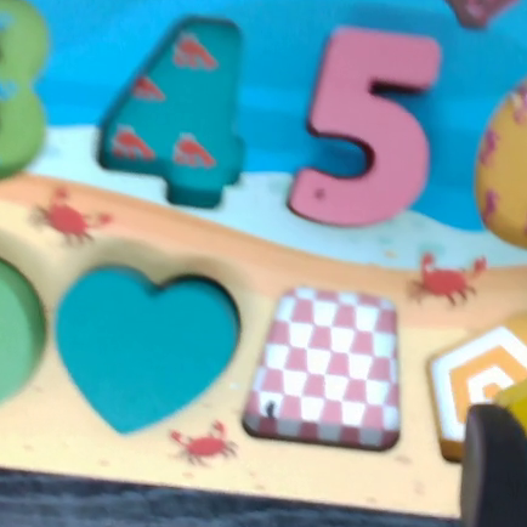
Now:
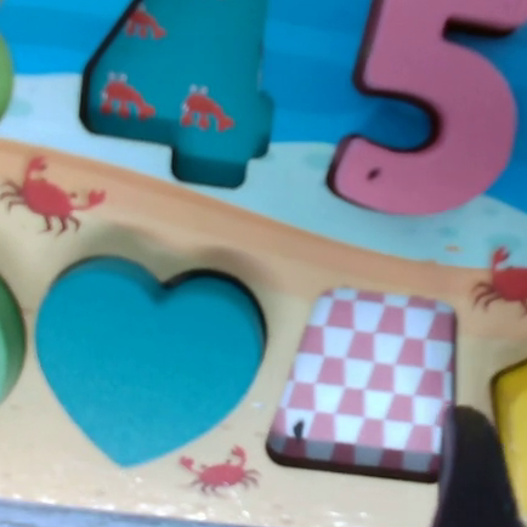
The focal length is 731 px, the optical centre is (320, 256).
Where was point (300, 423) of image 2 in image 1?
[271, 404]
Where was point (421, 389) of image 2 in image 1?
[372, 374]
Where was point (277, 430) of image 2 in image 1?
[252, 410]
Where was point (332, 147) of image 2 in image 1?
[289, 176]
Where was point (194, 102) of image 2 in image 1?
[183, 145]
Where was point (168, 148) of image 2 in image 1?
[163, 180]
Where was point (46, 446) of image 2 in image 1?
[64, 423]
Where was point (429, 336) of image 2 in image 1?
[376, 330]
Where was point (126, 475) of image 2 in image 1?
[126, 446]
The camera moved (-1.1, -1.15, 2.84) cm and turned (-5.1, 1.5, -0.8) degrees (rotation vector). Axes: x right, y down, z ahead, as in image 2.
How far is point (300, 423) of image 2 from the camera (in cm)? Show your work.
In image 1: (271, 404)
Lens distortion: small
Corrected for the turn = (271, 404) rotated by (5.1, -1.5, 0.8) degrees = (251, 337)
Shift in y = 337 - 423 = -86 px
Pixels from centre = 337 - 256 = 81 px
Depth = (focal length * move down - pixels from centre * move ahead) / shift = (731 * (-1.15) - 81 * 2.84) / (-86) = (-840.65 - 230.04) / (-86) = -1070.69 / (-86) = 12.4 cm
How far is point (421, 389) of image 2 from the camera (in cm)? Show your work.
In image 1: (372, 374)
Lens distortion: small
Corrected for the turn = (372, 374) rotated by (5.1, -1.5, 0.8) degrees = (351, 308)
Shift in y = 308 - 389 = -81 px
Pixels from centre = 308 - 256 = 52 px
Depth = (focal length * move down - pixels from centre * move ahead) / shift = (731 * (-1.15) - 52 * 2.84) / (-81) = (-840.65 - 147.68) / (-81) = -988.33 / (-81) = 12.2 cm
